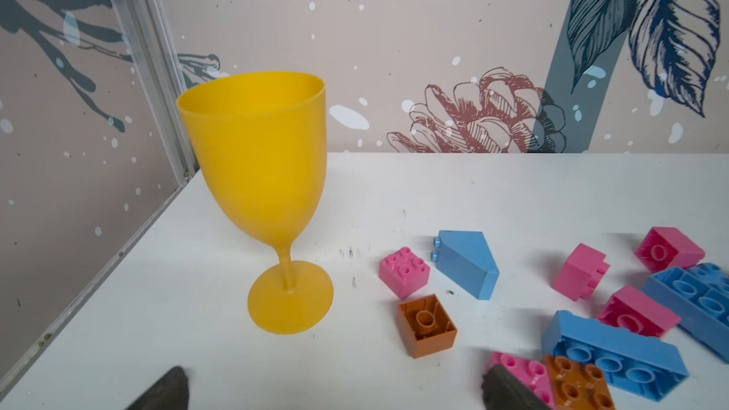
Input: Not the pixel distance, the real one: how far is the small pink brick seen at (584, 268) from the long blue brick seen at (641, 363) (mm)?
Output: About 70 mm.
Input: What distance separates the long blue brick seen at (641, 363) from the camera (mm)?
Output: About 186 mm.
Input: Need to know how long the small pink brick seen at (584, 268) is before moving on. [mm]
Output: About 43 mm.
Input: Tell me how far into the scene the small pink brick seen at (584, 268) sits, measured from the camera. [mm]
Output: About 238 mm.
